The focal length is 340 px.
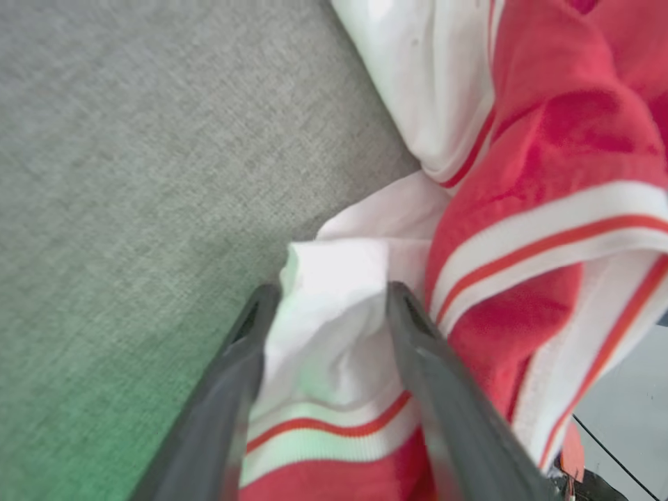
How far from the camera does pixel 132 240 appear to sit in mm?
92

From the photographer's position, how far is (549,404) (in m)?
0.08

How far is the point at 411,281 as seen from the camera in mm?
109

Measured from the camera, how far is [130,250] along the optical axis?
91 millimetres

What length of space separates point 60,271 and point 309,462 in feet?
0.26

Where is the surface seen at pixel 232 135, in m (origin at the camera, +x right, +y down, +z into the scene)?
(-0.031, -0.035, 0.103)

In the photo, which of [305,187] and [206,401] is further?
[305,187]

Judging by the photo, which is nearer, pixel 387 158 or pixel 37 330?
pixel 37 330

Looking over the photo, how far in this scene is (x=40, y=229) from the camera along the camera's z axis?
83 mm

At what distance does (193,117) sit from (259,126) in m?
0.02

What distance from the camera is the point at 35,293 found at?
8.2 cm

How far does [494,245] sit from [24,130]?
0.387 feet

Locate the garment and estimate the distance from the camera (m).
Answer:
(551, 139), 0.078 m

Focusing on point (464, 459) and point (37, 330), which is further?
point (37, 330)

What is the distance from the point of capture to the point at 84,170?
0.09 m

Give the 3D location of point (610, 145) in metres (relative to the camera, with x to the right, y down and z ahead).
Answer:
(0.061, -0.023, 0.073)

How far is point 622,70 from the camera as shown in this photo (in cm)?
8.1
